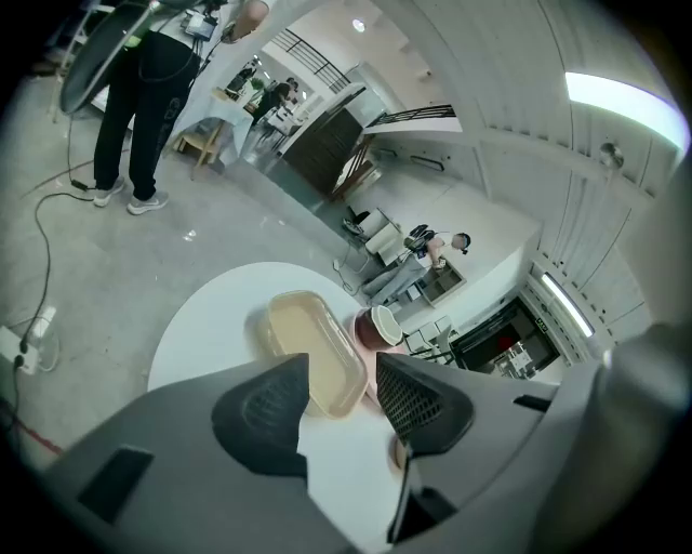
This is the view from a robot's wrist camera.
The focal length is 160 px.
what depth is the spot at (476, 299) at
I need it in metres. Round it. It's about 2.50 m away.
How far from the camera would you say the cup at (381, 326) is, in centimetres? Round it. Approximately 33 cm.
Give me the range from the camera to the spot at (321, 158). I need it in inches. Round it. Somewhere near 166 in.
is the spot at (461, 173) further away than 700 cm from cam nope
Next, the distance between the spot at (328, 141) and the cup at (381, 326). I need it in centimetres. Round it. That's roughly 609 cm.
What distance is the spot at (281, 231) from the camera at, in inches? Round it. Maybe 75 in.
